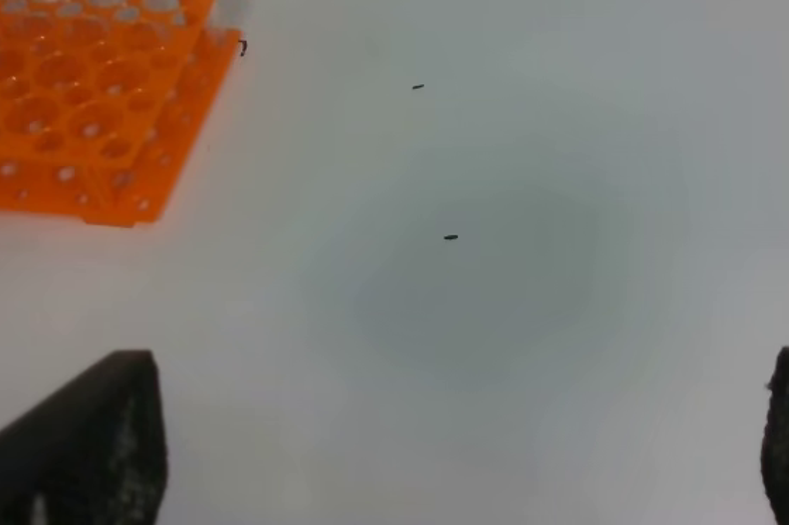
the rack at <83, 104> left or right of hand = left
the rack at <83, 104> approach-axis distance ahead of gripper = 14 inches
